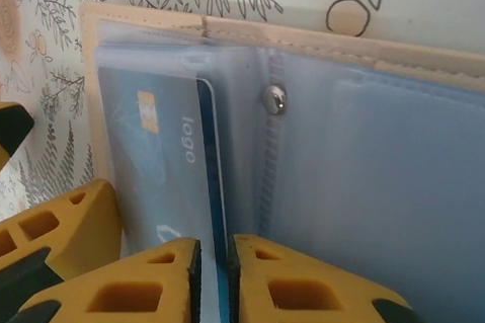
Q: how far is the thin credit card in front of gripper along the direction its pointing
Give it in inches. Digits only.
A: 1.0
Q: Fingertips to the card holder near <395, 176>: how far in inches? Digits only.
A: 1.7
Q: Estimate the sideways and vertical offset of the thin credit card from the gripper's line of sight. Give it in inches. Digits only. Count right and up as positive.
A: (-0.5, 1.0)
